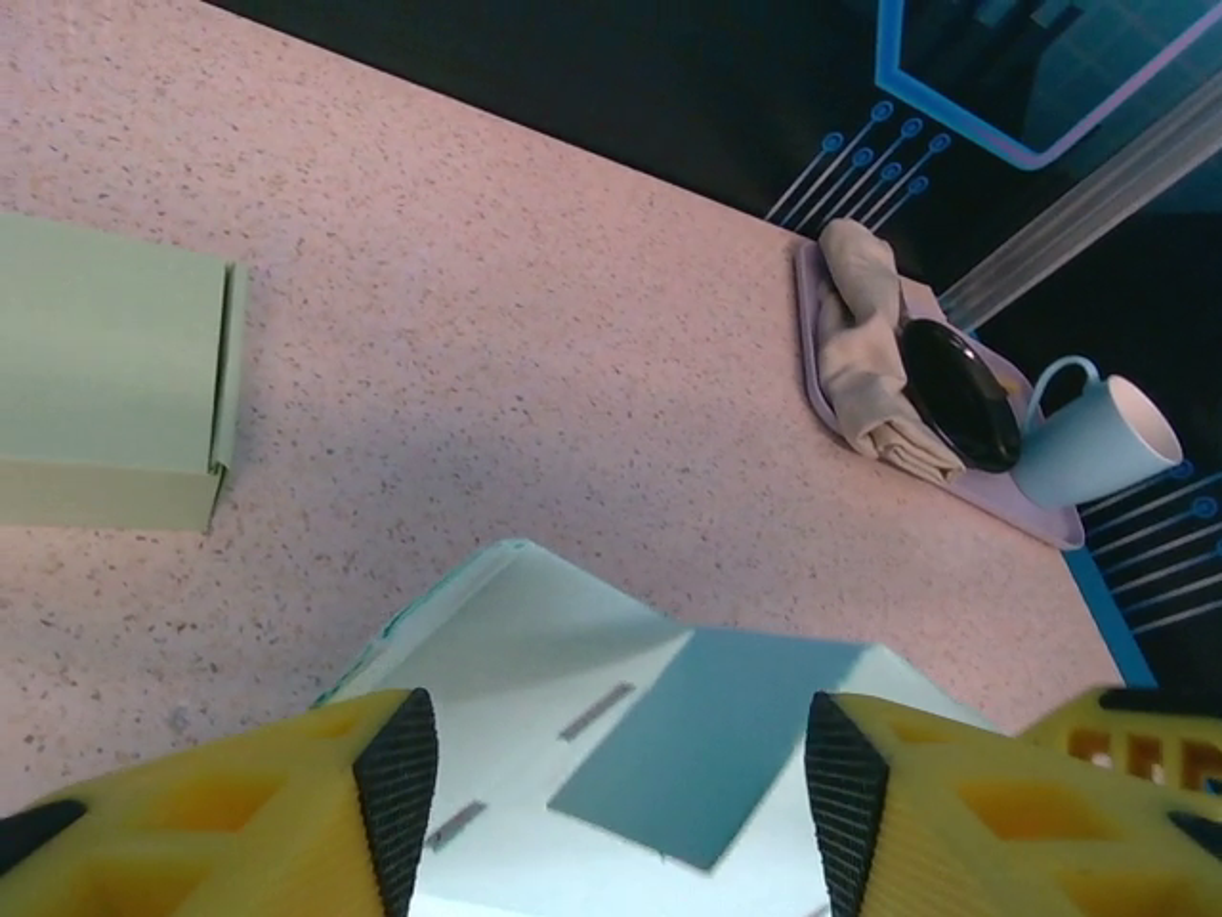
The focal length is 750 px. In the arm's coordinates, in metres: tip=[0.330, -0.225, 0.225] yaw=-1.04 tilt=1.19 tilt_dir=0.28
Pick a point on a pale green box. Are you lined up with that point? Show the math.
Pale green box: pixel (121, 329)
Going straight down, the gripper lands at: (278, 901)
Error right in the picture ≈ -0.109 m
Error up in the picture ≈ 0.170 m
Picture right, in the arm's axes = (cos(yaw), sin(yaw)) = (cos(-1.04), sin(-1.04)) = (0.506, -0.862)
Picture up, in the arm's axes = (-sin(yaw), cos(yaw)) = (0.862, 0.506)
Move = error right × picture right + error up × picture up = -0.109 × (0.506, -0.862) + 0.170 × (0.862, 0.506) = (0.091, 0.180) m
Goal = tip + move = (0.330, -0.225) + (0.091, 0.180) = (0.421, -0.045) m
Length of the move = √(0.091² + 0.180²) = 0.202 m
Lined up (within 0.02 m)? 0.202 ≥ 0.02, so no
